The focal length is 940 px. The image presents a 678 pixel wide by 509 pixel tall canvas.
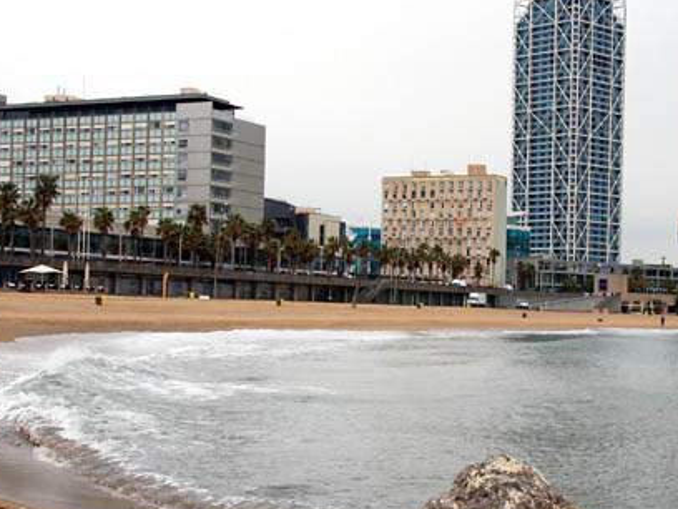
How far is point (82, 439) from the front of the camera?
16613 millimetres

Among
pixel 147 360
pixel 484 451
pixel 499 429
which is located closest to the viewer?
pixel 484 451

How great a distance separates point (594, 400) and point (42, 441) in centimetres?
1897

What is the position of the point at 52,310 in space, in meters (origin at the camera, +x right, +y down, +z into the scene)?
(-17.56, 3.48, 59.56)

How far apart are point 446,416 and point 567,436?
11.5 feet

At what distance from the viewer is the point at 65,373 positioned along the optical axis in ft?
90.1

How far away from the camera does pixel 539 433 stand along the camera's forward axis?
2109 cm

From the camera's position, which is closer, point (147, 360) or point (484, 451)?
point (484, 451)

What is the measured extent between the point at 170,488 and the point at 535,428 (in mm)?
11342

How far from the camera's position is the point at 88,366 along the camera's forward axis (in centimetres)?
3046

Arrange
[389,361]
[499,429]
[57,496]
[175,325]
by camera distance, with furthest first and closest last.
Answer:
[175,325], [389,361], [499,429], [57,496]

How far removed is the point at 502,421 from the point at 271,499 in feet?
37.7

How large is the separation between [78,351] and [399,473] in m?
23.4

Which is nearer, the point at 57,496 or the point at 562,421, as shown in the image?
the point at 57,496

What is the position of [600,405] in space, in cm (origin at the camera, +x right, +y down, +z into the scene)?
(800, 461, 2820)

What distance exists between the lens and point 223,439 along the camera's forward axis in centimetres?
1779

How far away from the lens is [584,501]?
44.2ft

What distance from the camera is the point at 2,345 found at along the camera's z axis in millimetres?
36167

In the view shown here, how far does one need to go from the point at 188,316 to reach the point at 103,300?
34.7ft

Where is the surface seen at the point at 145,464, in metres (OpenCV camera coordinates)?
(-2.96, 3.24, 14.68)

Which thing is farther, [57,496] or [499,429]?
[499,429]

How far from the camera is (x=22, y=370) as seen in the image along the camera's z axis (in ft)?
92.8

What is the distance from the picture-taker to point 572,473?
15826mm
